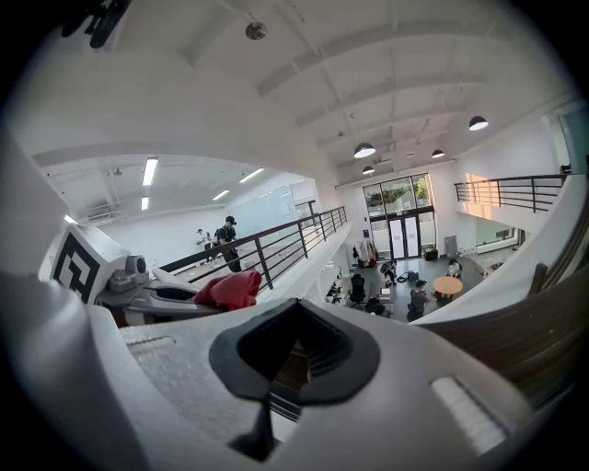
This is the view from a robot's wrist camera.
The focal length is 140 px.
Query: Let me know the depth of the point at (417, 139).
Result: Around 408 cm
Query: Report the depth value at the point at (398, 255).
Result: Around 657 cm
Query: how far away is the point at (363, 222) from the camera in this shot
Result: Around 691 cm
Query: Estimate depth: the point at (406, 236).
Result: Around 624 cm
